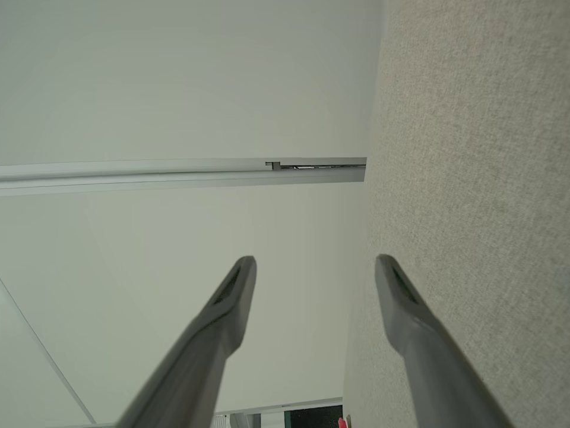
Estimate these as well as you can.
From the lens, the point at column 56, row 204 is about 76.1 centimeters away.
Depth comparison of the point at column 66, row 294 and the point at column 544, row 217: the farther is the point at column 66, row 294.
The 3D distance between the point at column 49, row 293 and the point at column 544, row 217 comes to 109.4 centimeters.
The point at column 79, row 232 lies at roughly 79.0 centimeters from the camera.
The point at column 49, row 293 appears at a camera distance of 85.3 centimeters.
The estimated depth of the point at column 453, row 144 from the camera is 18.7 centimeters.
